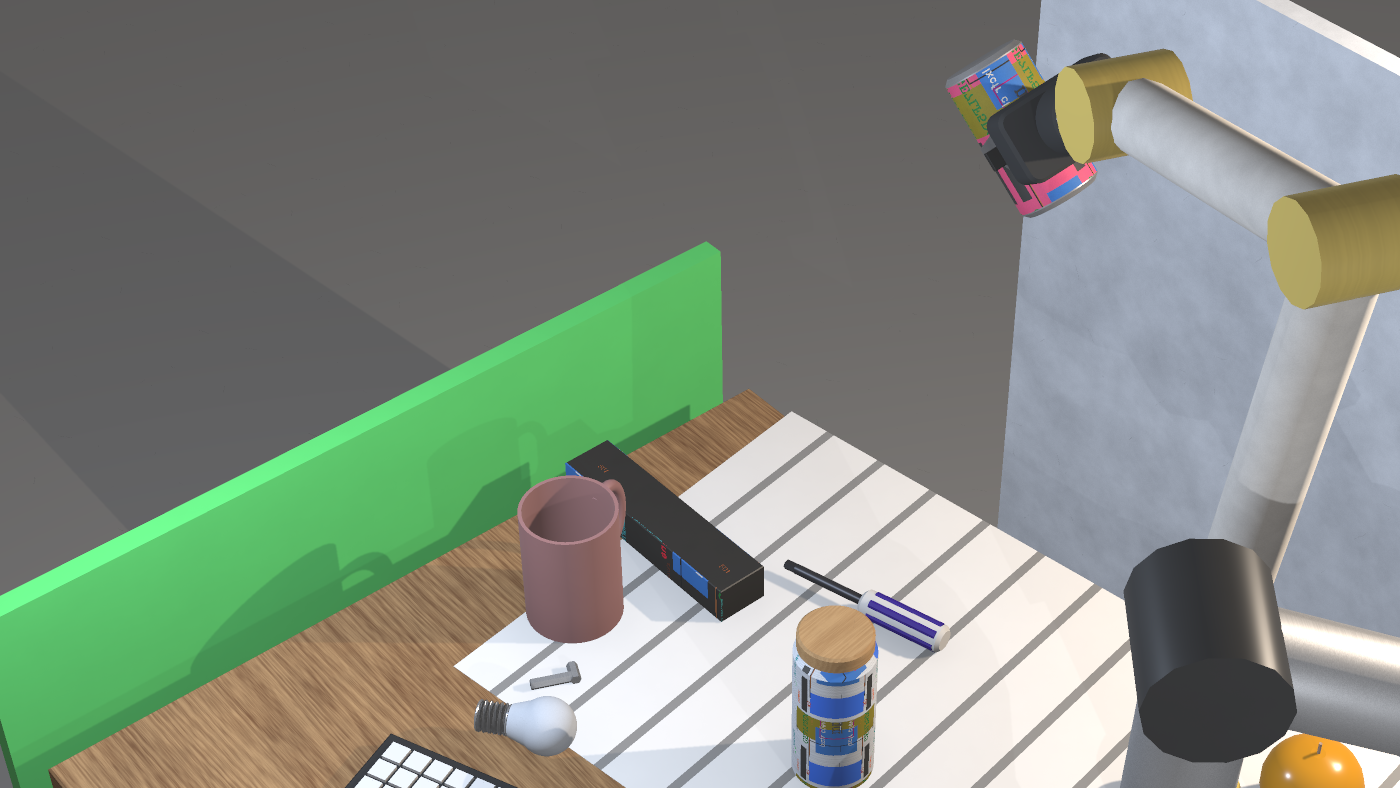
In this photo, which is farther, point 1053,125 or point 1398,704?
point 1053,125

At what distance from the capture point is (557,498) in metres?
2.00

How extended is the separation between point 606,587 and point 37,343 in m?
1.72

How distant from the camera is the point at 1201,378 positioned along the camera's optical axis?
2.29 meters

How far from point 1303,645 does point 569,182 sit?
7.972 ft

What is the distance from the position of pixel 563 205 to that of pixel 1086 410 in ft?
4.58

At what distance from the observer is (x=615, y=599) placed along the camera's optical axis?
1998 mm

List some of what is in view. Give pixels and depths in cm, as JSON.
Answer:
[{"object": "hex key", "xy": [558, 678], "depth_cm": 196.3}, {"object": "bulb", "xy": [530, 723], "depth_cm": 188.5}]

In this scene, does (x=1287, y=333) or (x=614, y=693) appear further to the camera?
(x=614, y=693)

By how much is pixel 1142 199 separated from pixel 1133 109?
2.190ft

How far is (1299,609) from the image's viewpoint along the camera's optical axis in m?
2.32

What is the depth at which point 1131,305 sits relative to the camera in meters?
2.33

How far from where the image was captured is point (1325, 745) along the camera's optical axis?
5.961 feet

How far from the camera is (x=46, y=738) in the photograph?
1967 mm

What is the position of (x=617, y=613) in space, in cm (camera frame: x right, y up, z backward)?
(-6.6, -17.7, -201.1)

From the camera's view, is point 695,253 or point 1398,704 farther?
point 695,253

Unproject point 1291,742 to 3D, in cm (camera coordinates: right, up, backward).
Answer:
(43.3, -25.5, -182.6)

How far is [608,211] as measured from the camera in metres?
3.67
